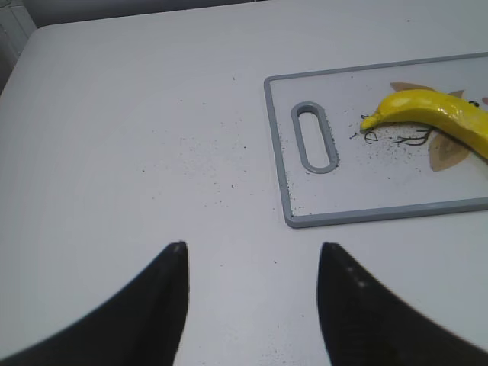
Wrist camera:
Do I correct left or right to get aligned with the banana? To reach the banana, the hand has to go right.
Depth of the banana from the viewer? The camera sees the banana at a depth of 40.0 centimeters.
